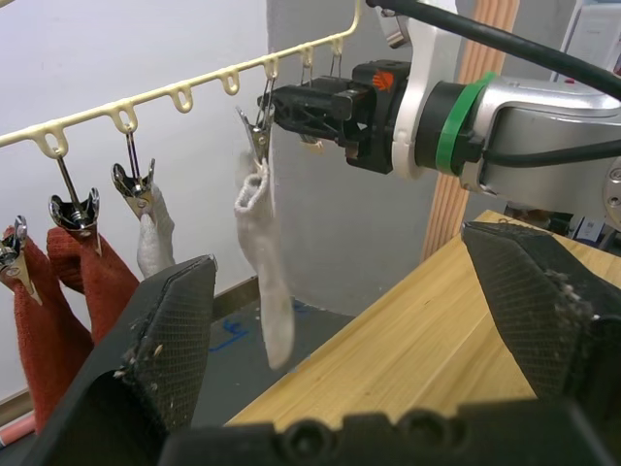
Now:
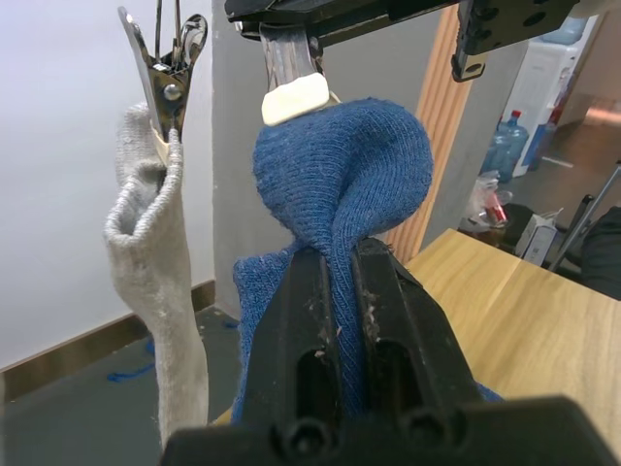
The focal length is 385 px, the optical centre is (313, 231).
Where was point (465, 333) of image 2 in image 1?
hidden
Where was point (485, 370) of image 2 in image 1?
hidden
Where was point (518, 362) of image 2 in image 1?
hidden
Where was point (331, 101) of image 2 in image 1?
moved
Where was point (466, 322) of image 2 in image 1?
hidden
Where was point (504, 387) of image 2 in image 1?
hidden
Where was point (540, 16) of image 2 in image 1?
moved
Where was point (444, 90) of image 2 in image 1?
hidden
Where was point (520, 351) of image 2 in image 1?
hidden
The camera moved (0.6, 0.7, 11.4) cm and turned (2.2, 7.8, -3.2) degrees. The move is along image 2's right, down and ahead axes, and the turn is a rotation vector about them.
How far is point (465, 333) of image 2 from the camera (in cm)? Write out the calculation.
Same point in image 1: hidden, so can't triangulate
Estimated depth ≈ 34.1 cm
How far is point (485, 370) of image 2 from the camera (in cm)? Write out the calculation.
Same point in image 1: hidden, so can't triangulate
Estimated depth ≈ 31.3 cm
